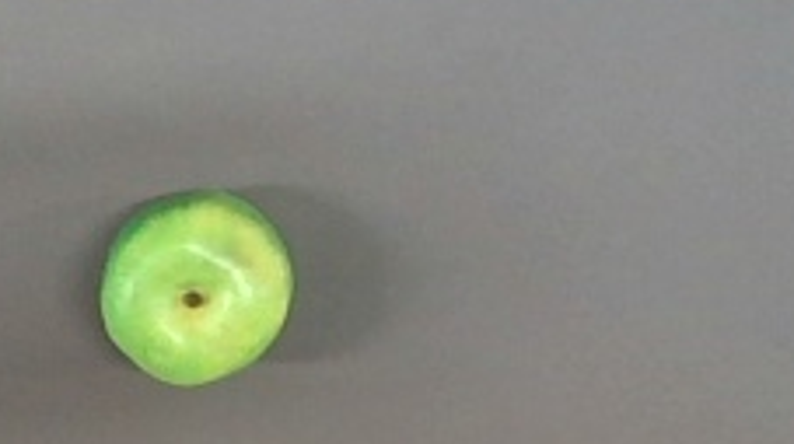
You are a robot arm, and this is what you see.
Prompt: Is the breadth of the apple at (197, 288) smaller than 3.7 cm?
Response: No.

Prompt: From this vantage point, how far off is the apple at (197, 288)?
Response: 21.5 in.

